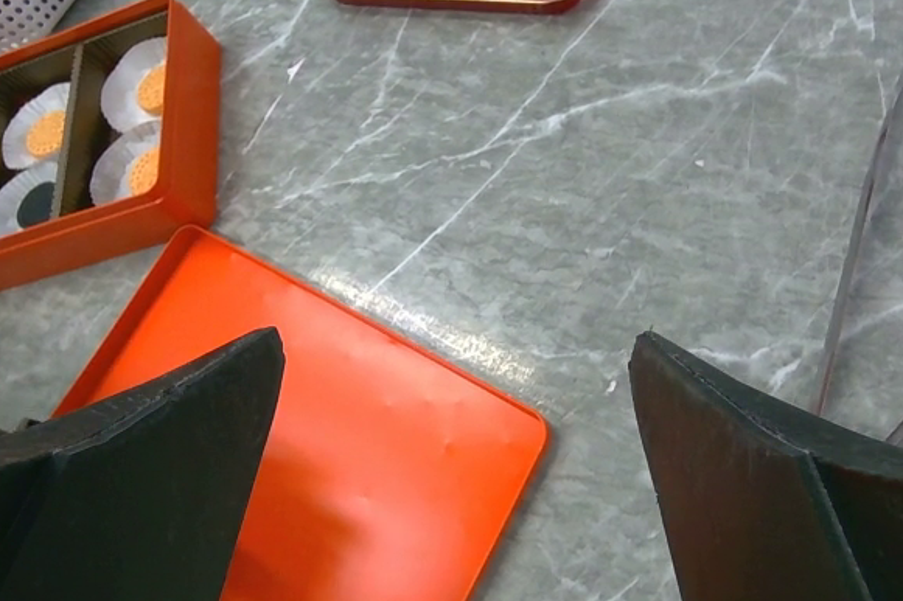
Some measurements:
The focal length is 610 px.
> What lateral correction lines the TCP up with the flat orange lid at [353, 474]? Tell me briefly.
Estimate: 68 mm left.
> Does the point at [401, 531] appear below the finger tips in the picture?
Yes.
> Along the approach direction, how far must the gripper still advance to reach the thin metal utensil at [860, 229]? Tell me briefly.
Roughly 158 mm.
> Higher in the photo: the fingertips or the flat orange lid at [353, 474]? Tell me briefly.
In the photo, the fingertips appear higher than the flat orange lid at [353, 474].
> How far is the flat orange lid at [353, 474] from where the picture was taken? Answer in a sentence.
I'd say 372 mm.
